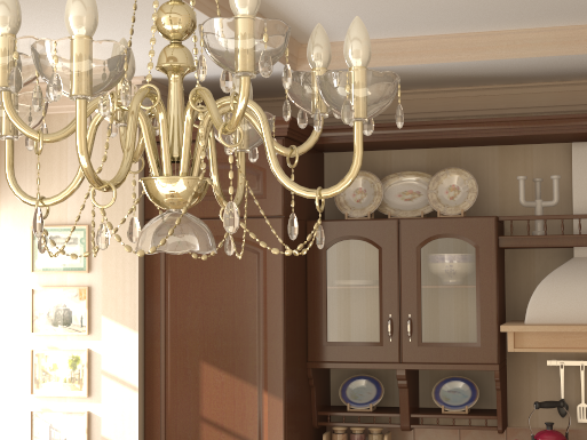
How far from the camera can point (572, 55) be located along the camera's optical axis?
3768 mm

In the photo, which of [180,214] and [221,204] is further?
[221,204]

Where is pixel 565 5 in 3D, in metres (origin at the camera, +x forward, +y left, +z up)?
(3.44, -0.94, 0.74)

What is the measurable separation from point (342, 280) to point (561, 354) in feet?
3.24

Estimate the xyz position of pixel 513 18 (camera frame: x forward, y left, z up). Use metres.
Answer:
(3.63, -0.79, 0.73)

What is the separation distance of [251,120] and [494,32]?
8.84 ft

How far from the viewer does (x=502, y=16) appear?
3597 mm

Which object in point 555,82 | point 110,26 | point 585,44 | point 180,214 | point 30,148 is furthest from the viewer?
point 555,82

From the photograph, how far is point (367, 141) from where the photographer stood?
14.0 ft

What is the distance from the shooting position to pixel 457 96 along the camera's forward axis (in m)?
4.44

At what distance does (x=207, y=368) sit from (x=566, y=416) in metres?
1.53

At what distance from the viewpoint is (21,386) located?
4318mm

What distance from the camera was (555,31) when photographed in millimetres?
3755

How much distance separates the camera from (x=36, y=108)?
106cm

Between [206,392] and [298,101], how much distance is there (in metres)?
2.92

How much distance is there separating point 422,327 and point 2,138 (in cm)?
302

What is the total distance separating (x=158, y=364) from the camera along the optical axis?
13.7 ft

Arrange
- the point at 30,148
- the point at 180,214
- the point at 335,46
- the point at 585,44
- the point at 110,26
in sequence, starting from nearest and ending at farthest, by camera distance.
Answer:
the point at 180,214 → the point at 30,148 → the point at 110,26 → the point at 585,44 → the point at 335,46

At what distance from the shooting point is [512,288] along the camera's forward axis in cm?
435

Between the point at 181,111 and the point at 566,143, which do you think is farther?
the point at 566,143

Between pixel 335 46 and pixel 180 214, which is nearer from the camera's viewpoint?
pixel 180 214

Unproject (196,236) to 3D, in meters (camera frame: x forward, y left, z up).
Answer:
(1.22, 0.12, -0.02)

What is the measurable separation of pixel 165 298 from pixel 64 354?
489 mm
